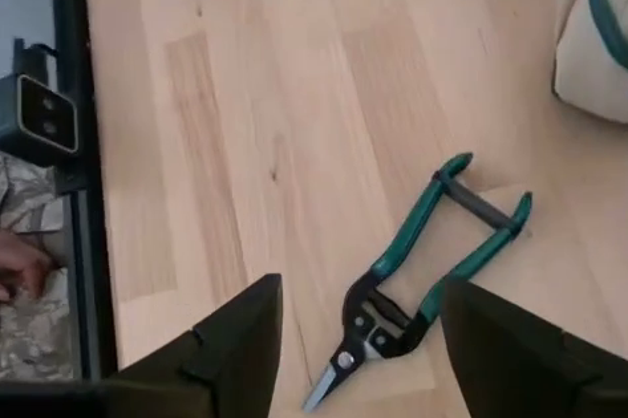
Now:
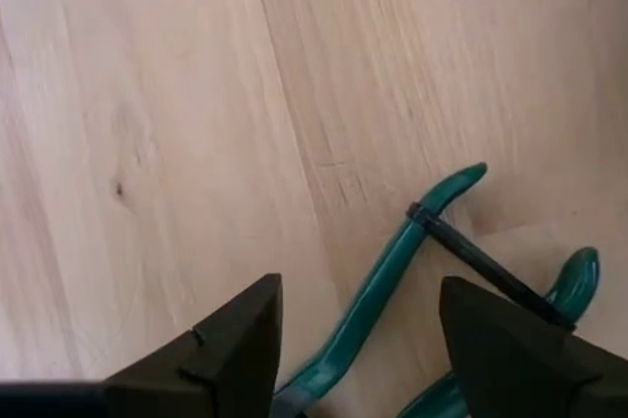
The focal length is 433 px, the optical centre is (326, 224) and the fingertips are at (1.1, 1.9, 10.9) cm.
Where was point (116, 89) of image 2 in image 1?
[274, 126]
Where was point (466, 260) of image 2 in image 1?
[465, 201]
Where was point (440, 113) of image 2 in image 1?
[448, 129]
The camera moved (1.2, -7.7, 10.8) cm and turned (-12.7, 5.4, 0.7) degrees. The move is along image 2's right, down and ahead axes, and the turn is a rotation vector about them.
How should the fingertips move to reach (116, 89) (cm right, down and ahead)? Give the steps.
Match in image 1: (274, 126)
Lens distortion: small
Without the rotation = (274, 126) rotated by (12.7, -5.4, -0.7) degrees = (224, 16)
Parallax in x = 224 - 116 = 108 px
Pixels from centre = 224 - 326 = -102 px
Depth = (focal length × move right - pixels from centre × move ahead) / parallax = (433 × 1.2 - (-102) × 10.8) / 108 = (519.6 - (-1101.6)) / 108 = 1621.2 / 108 = 15.0 cm
Right of the camera = (x - centre x) × depth / focal length = (116 - 326) × 15.0 / 433 = -7.3 cm
Down from the camera = (y - centre y) × depth / focal length = (89 - 224) × 15.0 / 433 = -4.7 cm
Offset = (right, down, depth) - fingertips = (-7.3, -4.7, 15.0) - (1.1, 1.9, 10.9) = (-8.4, -6.6, 4.1) cm
Between the fingers? no
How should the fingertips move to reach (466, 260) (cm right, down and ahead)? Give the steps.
Match in image 1: (465, 201)
Lens distortion: small
Without the rotation = (465, 201) rotated by (12.7, -5.4, -0.7) degrees = (424, 102)
Parallax in y = 102 - 260 = -158 px
Pixels from centre = 102 - 224 = -122 px
Depth = (focal length × move down - pixels from centre × move ahead) / parallax = (433 × (-7.7) - (-122) × 10.8) / (-158) = (-3334.1 - (-1317.6)) / (-158) = -2016.5 / (-158) = 12.8 cm
Right of the camera = (x - centre x) × depth / focal length = (466 - 326) × 12.8 / 433 = 4.1 cm
Down from the camera = (y - centre y) × depth / focal length = (260 - 224) × 12.8 / 433 = 1.1 cm
Offset = (right, down, depth) - fingertips = (4.1, 1.1, 12.8) - (1.1, 1.9, 10.9) = (3.0, -0.8, 1.9) cm
Between the fingers? no
